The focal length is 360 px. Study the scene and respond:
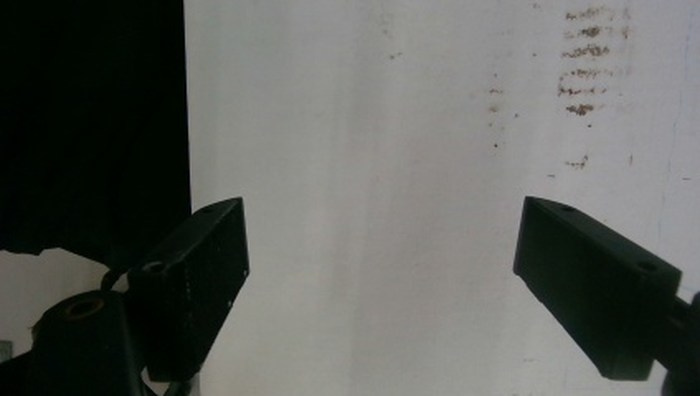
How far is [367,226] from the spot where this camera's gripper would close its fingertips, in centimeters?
11.3

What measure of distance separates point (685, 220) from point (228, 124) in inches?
11.66

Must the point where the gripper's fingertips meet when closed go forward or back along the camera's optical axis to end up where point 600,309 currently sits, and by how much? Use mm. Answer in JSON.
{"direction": "back", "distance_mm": 40}

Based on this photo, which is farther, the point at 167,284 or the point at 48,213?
the point at 48,213

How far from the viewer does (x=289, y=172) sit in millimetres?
219

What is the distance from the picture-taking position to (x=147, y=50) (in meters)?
0.27

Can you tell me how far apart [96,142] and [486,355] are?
0.33 meters

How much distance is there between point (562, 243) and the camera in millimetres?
83

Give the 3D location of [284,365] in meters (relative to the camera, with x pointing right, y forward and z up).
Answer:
(-0.043, 0.238, -0.112)

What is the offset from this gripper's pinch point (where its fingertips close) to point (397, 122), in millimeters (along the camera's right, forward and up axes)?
(20, 104, 51)

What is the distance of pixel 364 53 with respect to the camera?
8.24 inches

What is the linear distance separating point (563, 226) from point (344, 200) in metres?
0.15

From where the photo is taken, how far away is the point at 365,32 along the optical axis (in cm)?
20.8

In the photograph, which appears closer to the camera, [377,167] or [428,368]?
[377,167]

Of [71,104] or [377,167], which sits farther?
[71,104]

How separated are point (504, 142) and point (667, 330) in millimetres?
171

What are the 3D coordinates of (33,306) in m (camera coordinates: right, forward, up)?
(-0.799, 0.903, -0.275)

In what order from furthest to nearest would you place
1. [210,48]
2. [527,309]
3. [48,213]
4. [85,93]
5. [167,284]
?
[48,213] > [85,93] > [527,309] > [210,48] > [167,284]

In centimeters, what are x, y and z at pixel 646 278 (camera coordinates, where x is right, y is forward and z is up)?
(5.2, 6.2, -1.4)

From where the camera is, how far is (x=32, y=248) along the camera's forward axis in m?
0.34

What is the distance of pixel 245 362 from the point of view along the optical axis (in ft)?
0.78

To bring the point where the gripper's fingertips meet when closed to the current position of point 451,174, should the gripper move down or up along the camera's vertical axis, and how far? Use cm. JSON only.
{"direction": "up", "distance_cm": 2.1}

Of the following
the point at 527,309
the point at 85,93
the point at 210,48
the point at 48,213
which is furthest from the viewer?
the point at 48,213

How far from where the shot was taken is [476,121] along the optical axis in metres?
0.22

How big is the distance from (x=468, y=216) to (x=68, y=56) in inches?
12.04

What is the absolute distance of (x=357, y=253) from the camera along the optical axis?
22.7 centimetres

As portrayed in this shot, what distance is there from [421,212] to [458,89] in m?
0.08
